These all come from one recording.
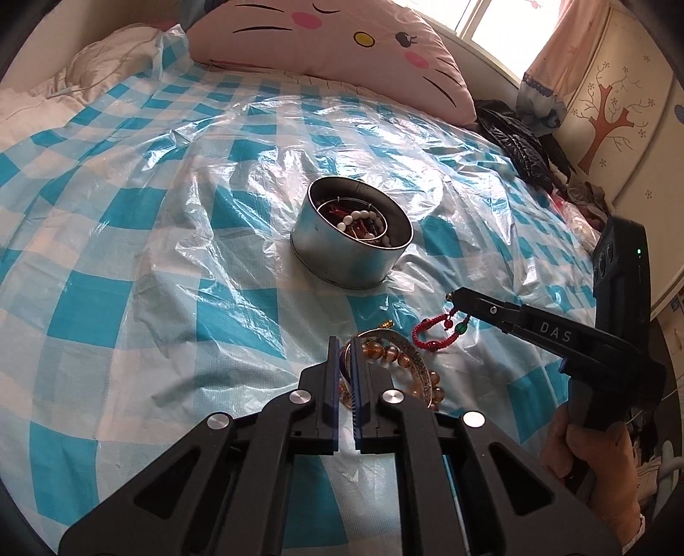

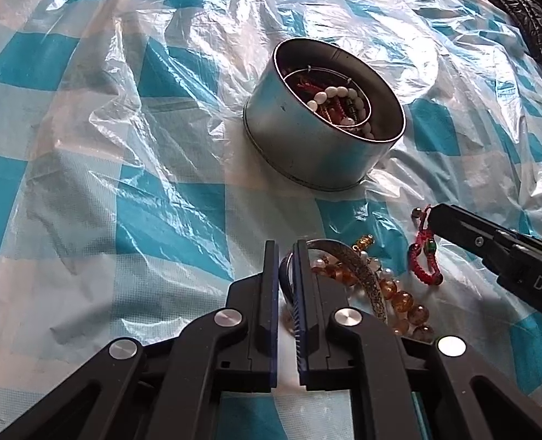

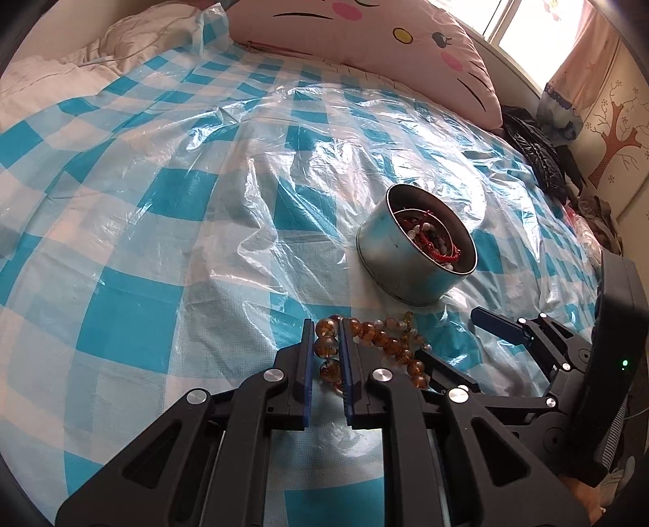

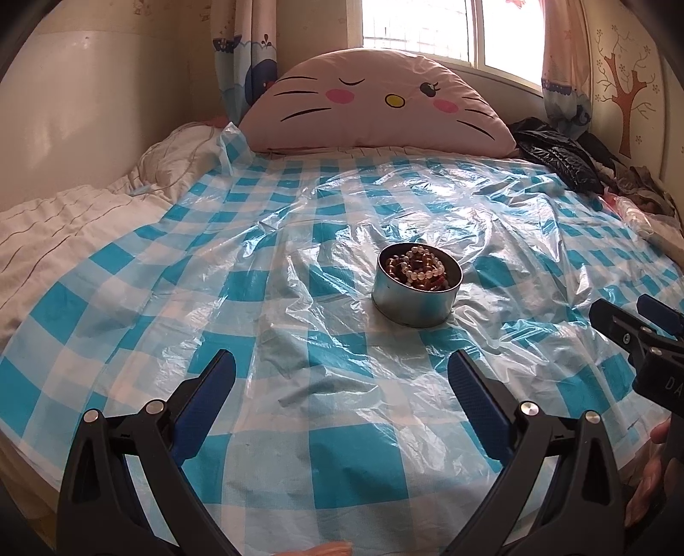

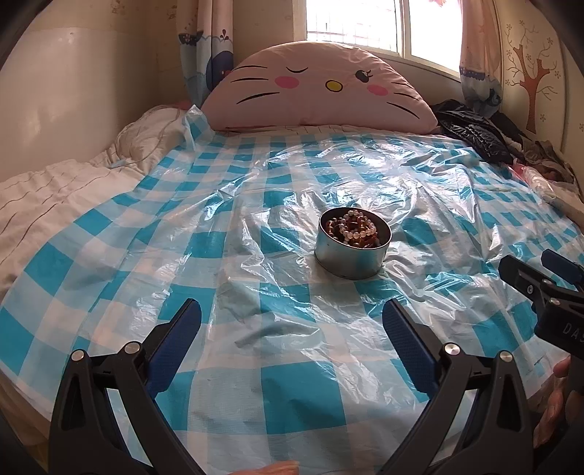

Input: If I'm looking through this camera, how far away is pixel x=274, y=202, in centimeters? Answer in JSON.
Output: {"result_cm": 38.7}
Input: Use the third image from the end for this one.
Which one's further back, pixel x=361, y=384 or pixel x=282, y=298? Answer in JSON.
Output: {"result": "pixel x=282, y=298"}
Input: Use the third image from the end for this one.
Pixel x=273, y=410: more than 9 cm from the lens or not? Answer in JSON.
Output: {"result": false}
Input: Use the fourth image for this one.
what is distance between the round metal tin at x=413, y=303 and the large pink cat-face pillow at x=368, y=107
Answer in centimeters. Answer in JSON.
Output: {"result_cm": 82.2}
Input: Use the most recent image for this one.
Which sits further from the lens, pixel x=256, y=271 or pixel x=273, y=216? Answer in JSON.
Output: {"result": "pixel x=273, y=216"}
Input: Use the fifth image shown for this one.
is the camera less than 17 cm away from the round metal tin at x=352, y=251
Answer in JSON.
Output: {"result": false}
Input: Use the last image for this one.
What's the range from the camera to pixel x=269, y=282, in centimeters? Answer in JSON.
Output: {"result_cm": 25.3}
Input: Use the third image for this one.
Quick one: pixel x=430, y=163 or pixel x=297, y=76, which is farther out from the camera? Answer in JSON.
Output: {"result": "pixel x=297, y=76"}
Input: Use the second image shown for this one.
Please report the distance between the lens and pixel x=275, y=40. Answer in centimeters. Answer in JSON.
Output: {"result_cm": 25.8}
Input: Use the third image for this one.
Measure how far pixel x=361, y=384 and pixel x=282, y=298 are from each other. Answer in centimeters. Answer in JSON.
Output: {"result_cm": 8.2}
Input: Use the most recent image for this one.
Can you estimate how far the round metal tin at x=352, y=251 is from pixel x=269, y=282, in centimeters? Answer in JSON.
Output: {"result_cm": 10.0}
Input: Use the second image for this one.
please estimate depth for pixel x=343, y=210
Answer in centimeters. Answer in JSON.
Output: {"result_cm": 20.0}
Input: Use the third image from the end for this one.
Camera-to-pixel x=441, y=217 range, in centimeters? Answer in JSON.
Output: {"result_cm": 22.1}
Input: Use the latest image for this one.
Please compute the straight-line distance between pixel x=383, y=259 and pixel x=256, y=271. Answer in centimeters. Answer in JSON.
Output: {"result_cm": 16.1}
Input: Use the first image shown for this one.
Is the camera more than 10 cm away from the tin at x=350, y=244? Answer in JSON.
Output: {"result": true}
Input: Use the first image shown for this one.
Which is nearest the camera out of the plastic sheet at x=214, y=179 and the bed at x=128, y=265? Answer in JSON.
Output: {"result": "bed"}
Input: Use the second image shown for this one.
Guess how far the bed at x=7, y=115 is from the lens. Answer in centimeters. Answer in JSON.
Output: {"result_cm": 14.1}
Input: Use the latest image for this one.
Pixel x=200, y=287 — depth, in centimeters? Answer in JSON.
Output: {"result_cm": 24.5}
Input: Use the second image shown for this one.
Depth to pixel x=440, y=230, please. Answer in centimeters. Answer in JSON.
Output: {"result_cm": 17.6}
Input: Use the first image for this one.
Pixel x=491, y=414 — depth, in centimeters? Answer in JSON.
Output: {"result_cm": 15.3}
